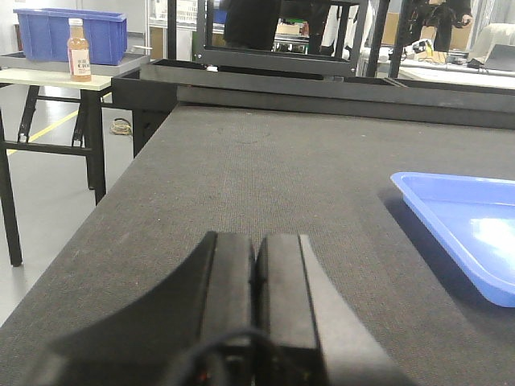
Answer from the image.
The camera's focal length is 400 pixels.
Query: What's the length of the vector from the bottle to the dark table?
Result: Straight line: 0.830 metres.
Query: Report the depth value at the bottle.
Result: Approximately 1.144 metres.
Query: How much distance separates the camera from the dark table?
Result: It's roughly 0.568 metres from the lens.
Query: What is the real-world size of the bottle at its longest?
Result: Best guess, 0.187 metres.
